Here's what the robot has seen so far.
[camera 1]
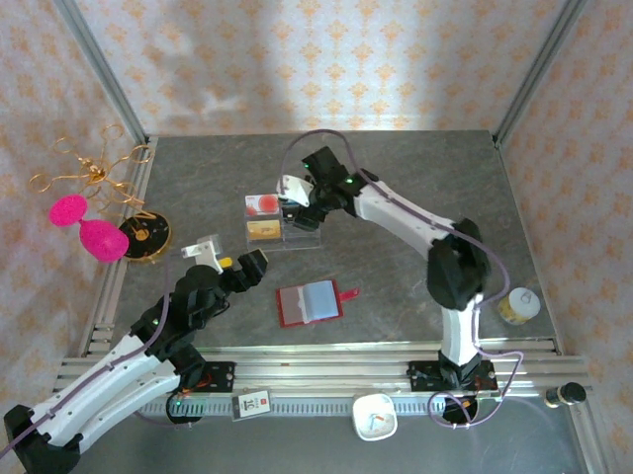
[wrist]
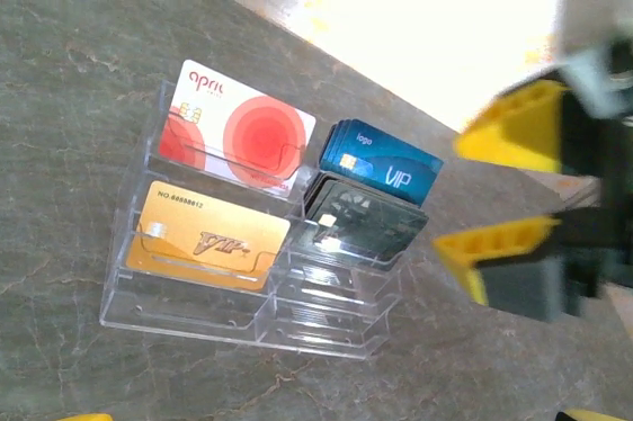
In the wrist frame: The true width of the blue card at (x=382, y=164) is 4 cm.
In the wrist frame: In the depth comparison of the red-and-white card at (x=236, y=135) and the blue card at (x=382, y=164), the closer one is the red-and-white card.
